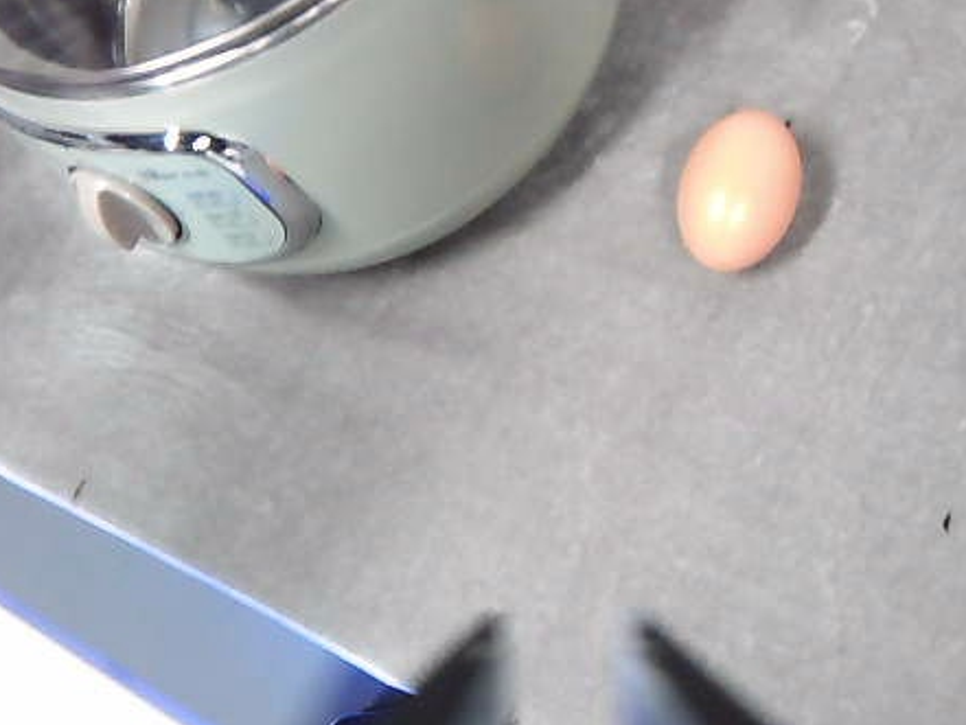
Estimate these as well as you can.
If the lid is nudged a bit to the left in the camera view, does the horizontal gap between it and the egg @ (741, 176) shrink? no
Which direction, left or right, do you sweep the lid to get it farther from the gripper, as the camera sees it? left
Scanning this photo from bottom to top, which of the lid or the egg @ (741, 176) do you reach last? the lid
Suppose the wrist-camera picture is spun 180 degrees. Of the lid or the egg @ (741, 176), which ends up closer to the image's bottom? the lid
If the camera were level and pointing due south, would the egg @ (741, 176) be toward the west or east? west
